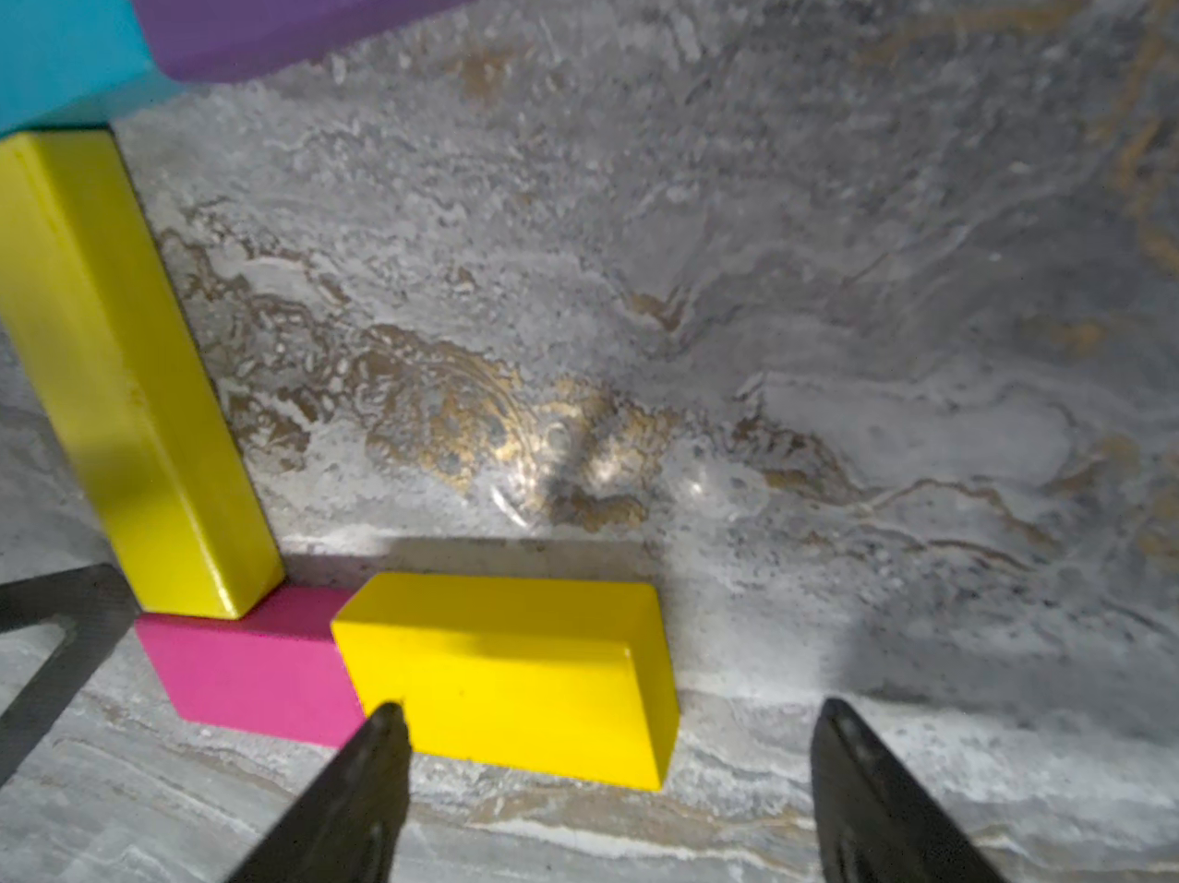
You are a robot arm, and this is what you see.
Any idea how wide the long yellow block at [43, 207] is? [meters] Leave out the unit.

0.031

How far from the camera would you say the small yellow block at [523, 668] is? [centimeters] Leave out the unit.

10.2

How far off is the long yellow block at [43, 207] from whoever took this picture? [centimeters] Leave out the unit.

10.5

